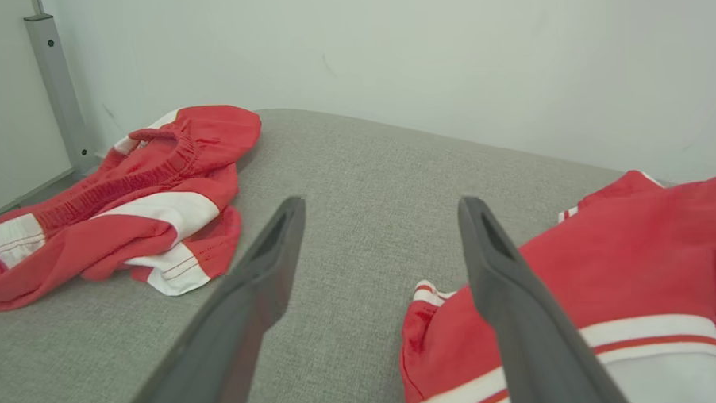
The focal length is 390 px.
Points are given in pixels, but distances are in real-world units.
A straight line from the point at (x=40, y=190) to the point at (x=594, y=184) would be thirty-five inches long.
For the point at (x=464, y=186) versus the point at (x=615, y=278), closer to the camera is the point at (x=615, y=278).
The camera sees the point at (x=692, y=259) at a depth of eight inches.
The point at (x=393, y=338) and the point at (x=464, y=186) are seven inches apart.
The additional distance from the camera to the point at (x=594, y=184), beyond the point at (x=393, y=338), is six inches.
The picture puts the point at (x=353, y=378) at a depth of seven inches.
